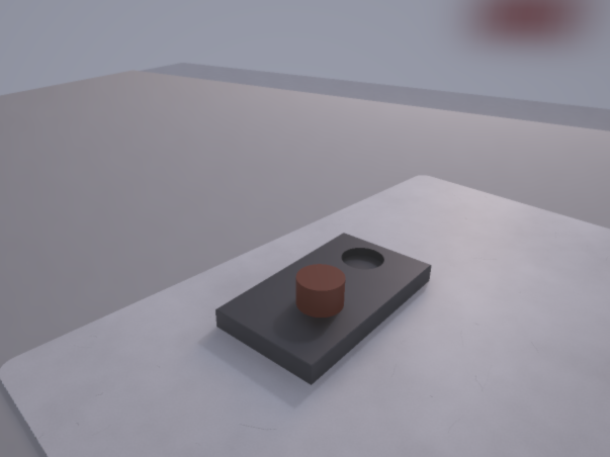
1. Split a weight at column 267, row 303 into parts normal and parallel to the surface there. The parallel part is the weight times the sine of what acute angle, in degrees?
0
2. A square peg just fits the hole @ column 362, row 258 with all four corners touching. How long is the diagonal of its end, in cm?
2.9
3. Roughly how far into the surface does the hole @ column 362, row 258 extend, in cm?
0.6
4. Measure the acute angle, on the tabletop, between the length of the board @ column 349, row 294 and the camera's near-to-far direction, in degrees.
39
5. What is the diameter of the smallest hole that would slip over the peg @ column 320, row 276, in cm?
2.8
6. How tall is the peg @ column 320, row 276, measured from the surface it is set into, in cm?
1.8
